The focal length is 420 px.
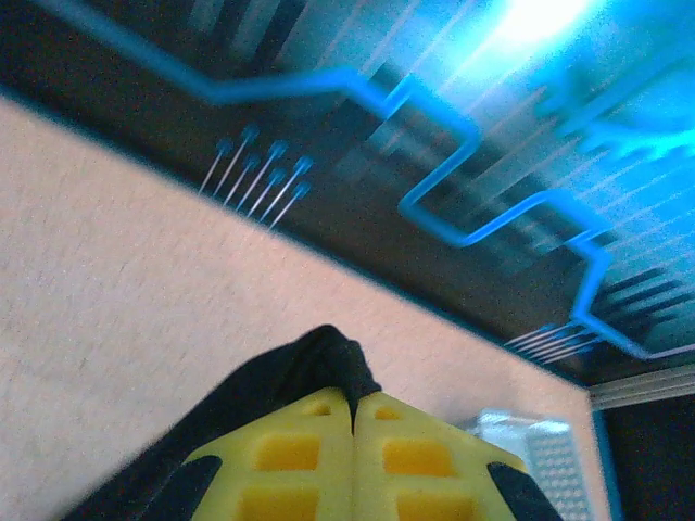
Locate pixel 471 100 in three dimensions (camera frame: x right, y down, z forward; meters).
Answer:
(0.126, -0.162, 0.427)

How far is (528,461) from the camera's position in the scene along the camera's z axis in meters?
0.685

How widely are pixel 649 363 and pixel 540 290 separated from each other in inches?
12.99

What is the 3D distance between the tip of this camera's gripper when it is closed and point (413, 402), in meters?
0.559

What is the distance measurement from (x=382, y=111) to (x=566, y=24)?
18.1cm

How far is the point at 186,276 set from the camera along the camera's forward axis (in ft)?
1.668

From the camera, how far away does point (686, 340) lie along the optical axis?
710 mm

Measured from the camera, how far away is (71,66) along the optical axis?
0.461 meters

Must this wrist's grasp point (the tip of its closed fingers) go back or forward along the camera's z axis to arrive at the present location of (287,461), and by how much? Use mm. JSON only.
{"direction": "back", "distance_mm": 21}

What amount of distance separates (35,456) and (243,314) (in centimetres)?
24.1

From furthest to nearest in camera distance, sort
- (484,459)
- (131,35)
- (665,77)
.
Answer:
(131,35), (665,77), (484,459)

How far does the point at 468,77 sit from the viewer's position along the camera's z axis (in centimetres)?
40.8

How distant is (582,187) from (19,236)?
619 mm

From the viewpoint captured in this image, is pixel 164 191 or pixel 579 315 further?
pixel 579 315

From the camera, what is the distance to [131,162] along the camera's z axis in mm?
534

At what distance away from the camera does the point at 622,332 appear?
72.2 centimetres

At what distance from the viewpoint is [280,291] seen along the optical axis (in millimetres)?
573

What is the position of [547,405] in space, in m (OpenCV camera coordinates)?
(0.378, 0.274, 0.790)

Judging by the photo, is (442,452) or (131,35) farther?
(131,35)

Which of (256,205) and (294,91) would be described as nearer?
(294,91)

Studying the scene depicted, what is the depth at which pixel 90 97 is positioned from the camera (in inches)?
19.26

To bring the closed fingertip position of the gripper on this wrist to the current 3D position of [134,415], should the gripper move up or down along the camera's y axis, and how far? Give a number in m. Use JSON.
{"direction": "down", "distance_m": 0.120}

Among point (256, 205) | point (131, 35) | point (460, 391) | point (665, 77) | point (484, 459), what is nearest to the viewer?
point (484, 459)

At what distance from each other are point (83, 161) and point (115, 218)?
8.3 cm

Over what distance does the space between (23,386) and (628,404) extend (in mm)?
992

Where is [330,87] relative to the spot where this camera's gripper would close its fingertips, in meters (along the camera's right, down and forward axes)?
(-0.019, -0.213, 0.343)

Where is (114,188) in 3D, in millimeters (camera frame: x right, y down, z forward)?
(-281, -86, 506)
